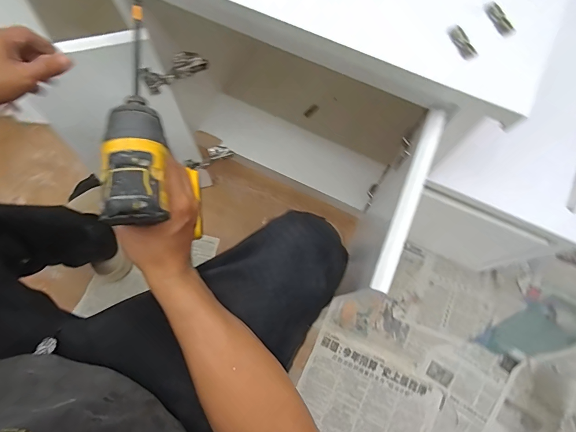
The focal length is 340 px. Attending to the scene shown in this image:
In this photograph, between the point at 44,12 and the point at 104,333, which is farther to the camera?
the point at 44,12

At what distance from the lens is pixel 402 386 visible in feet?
2.722

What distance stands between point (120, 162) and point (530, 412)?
97.2 cm

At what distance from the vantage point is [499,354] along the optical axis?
83.5 centimetres

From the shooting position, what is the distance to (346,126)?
952mm

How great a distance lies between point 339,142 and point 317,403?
2.232 ft

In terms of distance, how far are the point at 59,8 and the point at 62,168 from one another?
1.365ft

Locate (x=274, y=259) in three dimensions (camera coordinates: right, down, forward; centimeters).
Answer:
(-1.6, 5.0, 39.5)

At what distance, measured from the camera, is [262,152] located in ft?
3.459

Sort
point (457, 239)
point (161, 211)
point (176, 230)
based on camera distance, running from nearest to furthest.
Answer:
1. point (161, 211)
2. point (176, 230)
3. point (457, 239)

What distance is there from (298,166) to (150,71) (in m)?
0.505

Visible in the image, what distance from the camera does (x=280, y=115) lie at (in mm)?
983

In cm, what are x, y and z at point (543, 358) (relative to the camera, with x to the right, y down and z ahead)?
(62.8, 35.0, 84.0)

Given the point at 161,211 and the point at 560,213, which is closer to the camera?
the point at 161,211

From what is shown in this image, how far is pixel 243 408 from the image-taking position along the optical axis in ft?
1.059

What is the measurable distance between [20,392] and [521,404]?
957 mm

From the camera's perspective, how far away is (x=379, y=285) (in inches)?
15.32

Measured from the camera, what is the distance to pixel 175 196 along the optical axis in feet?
1.203

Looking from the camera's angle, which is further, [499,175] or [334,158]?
[334,158]

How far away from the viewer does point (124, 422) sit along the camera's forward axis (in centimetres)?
32.3

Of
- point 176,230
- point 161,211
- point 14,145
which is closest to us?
point 161,211

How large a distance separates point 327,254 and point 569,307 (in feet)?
2.800

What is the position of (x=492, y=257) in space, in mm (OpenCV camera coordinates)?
(463, 94, 776)
